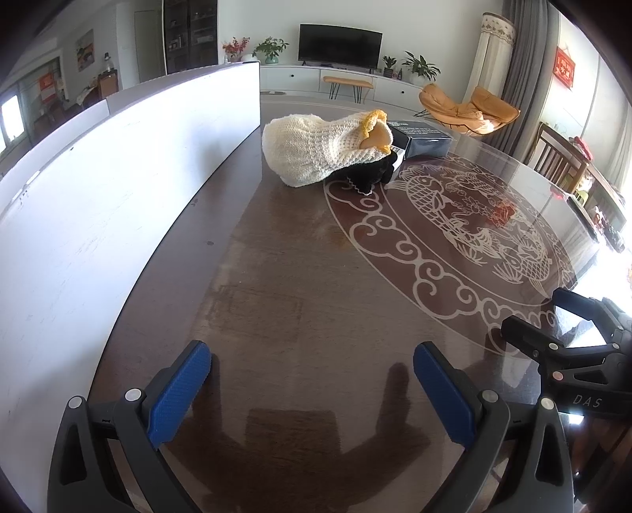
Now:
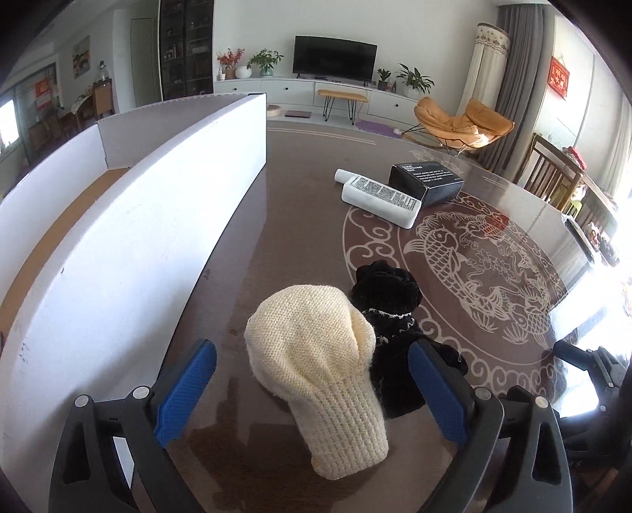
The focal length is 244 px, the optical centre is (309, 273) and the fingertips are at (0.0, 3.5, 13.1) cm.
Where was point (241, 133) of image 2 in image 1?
[234, 91]
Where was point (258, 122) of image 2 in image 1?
[251, 86]
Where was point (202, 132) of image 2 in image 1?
[194, 83]
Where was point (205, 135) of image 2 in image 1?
[197, 86]
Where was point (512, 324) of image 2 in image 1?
[504, 263]
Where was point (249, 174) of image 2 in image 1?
[241, 130]
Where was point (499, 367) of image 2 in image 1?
[491, 300]
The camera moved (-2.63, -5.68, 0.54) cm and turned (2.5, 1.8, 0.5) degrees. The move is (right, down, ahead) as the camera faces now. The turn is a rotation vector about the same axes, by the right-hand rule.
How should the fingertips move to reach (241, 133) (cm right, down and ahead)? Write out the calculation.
Match in image 1: (234, 91)
Lens distortion: too large to triangulate
Depth ≈ 20.4 cm
Right of the camera ≈ -6.6 cm
Down from the camera ≈ -13.8 cm
From the fingertips = (right, down, depth) - fingertips = (-6.6, -13.8, 20.4) - (0.0, 3.5, 13.1) = (-6.6, -17.3, 7.3) cm
Is that point where the fingertips would close? no
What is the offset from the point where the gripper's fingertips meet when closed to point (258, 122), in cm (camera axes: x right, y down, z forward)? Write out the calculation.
Match in image 1: (251, 86)
Lens distortion: too large to triangulate
Depth ≈ 23.9 cm
Right of the camera ≈ -6.0 cm
Down from the camera ≈ -17.6 cm
From the fingertips = (right, down, depth) - fingertips = (-6.0, -17.6, 23.9) - (0.0, 3.5, 13.1) = (-6.0, -21.1, 10.8) cm
Is that point where the fingertips would close? no
